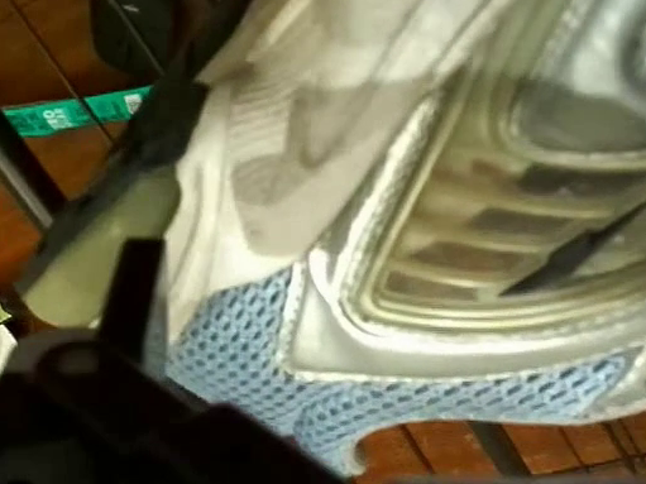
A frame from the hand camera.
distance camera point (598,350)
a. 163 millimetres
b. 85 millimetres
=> a.
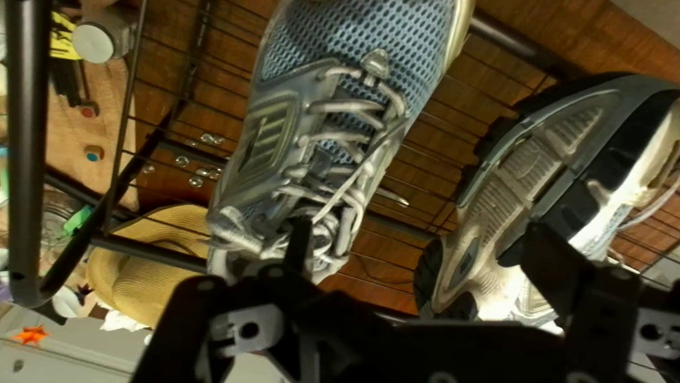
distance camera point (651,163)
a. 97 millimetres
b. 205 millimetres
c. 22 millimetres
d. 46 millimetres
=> b.
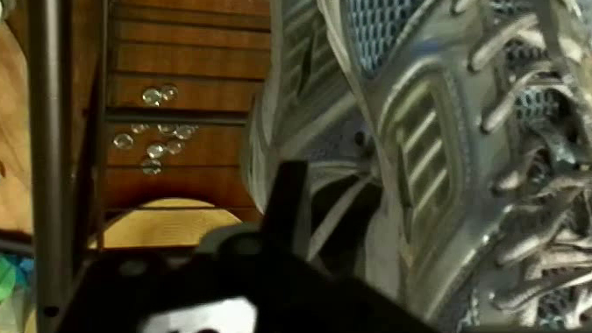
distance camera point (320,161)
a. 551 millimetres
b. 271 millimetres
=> b.
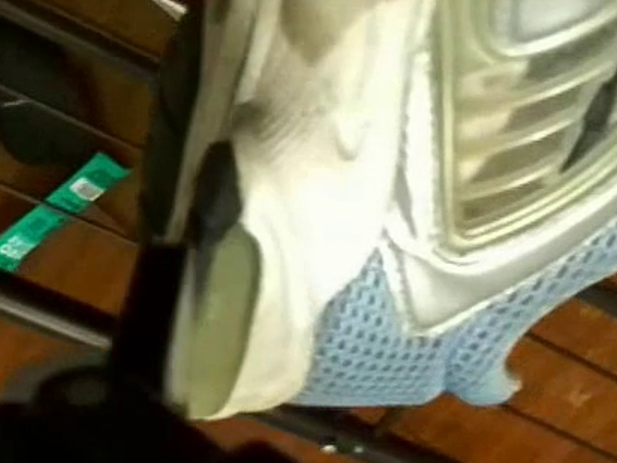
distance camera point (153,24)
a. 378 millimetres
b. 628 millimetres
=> b.
